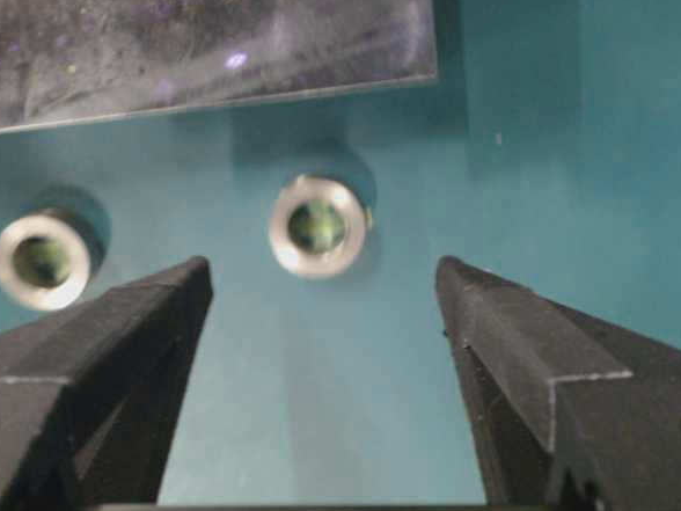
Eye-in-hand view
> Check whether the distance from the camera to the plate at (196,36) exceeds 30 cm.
Nope.
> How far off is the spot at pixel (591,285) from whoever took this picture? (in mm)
208 mm or so.
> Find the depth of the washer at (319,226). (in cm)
Estimated at 20.3 cm.
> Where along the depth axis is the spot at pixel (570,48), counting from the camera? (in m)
The spot at pixel (570,48) sits about 0.190 m away.
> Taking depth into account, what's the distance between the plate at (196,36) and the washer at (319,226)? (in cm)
About 6.1 cm, straight-line.
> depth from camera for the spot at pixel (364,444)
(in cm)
It's about 22.1 cm away.
